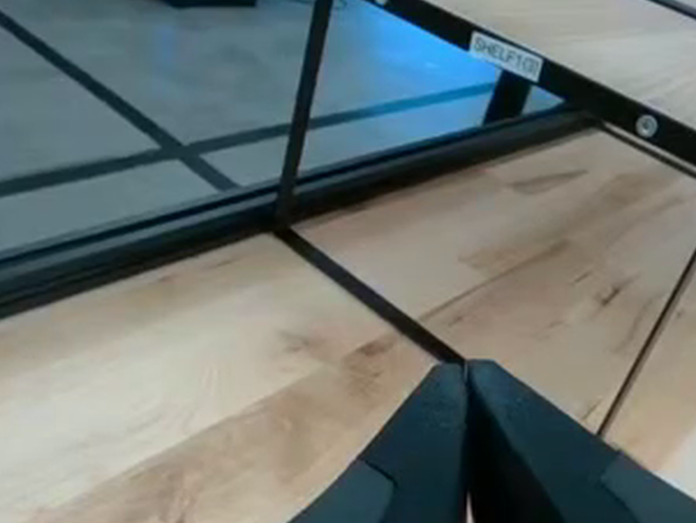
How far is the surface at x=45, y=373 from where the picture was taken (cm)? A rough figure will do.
Estimated at 29 cm.
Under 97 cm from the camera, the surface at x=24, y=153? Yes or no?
no
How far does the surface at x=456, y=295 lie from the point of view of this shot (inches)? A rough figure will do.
It's roughly 16 in from the lens.
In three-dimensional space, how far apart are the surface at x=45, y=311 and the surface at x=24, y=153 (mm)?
1914 mm
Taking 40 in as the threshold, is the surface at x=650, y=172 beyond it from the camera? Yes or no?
no
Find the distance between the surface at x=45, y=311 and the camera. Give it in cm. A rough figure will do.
Somewhere near 32 cm.
